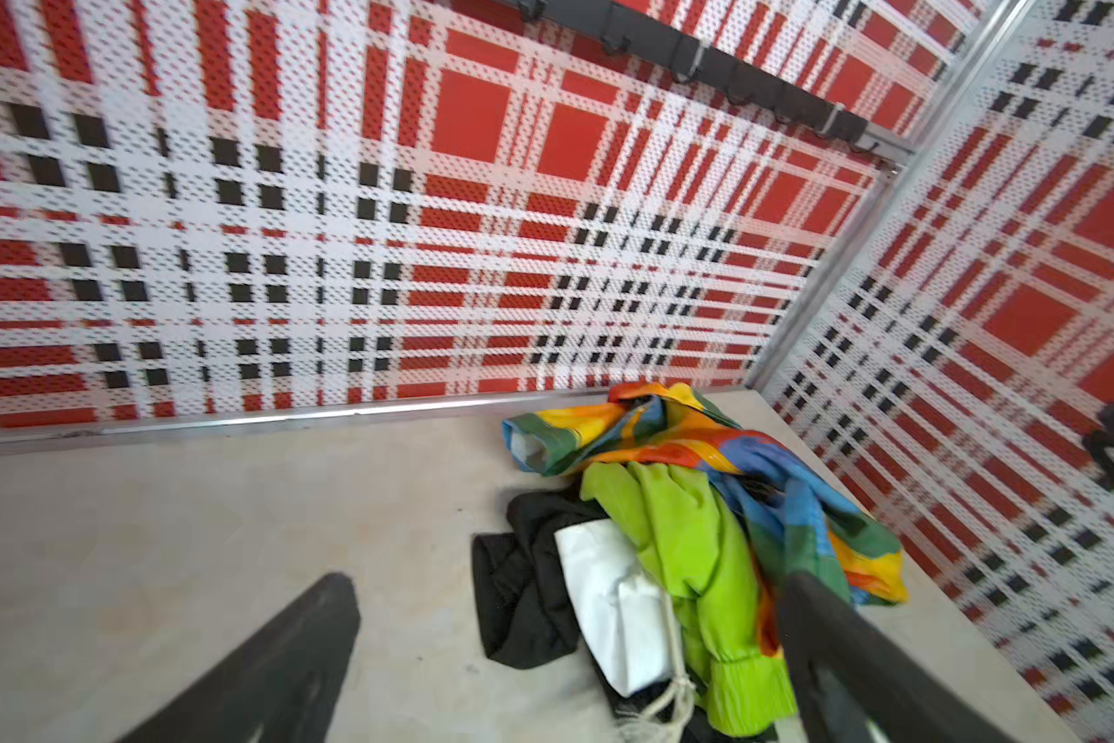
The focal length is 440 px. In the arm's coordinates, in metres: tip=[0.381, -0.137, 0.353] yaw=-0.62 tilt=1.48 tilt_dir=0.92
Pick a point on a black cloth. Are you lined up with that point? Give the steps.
Black cloth: at (528, 627)
Where the gripper would land if it went straight down: below the image
Gap right in the image: about 0.064 m
Gap up in the image: about 0.162 m
Image right, in the arm's axes = (cos(yaw), sin(yaw)) = (cos(-0.62), sin(-0.62)) = (0.814, -0.581)
Image up, in the arm's axes = (-sin(yaw), cos(yaw)) = (0.581, 0.814)
Move = gap right * image right + gap up * image up = 0.064 * (0.814, -0.581) + 0.162 * (0.581, 0.814) = (0.146, 0.095) m
Target = tip + move = (0.381, -0.137) + (0.146, 0.095) = (0.527, -0.042) m
Length of the move = sqrt(0.146^2 + 0.095^2) = 0.174 m
Lined up (within 0.02 m)? 0.174 >= 0.02, so no
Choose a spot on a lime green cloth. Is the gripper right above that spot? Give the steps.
Lime green cloth: at (663, 505)
Where the gripper would land if it went straight down: below the image
Gap right in the image: about 0.162 m
Gap up in the image: about 0.221 m
Image right, in the arm's axes = (cos(yaw), sin(yaw)) = (cos(-0.62), sin(-0.62)) = (0.814, -0.581)
Image up, in the arm's axes = (-sin(yaw), cos(yaw)) = (0.581, 0.814)
Move = gap right * image right + gap up * image up = 0.162 * (0.814, -0.581) + 0.221 * (0.581, 0.814) = (0.260, 0.086) m
Target = tip + move = (0.381, -0.137) + (0.260, 0.086) = (0.641, -0.051) m
Length of the move = sqrt(0.260^2 + 0.086^2) = 0.274 m
Lined up (within 0.02 m)? 0.274 >= 0.02, so no
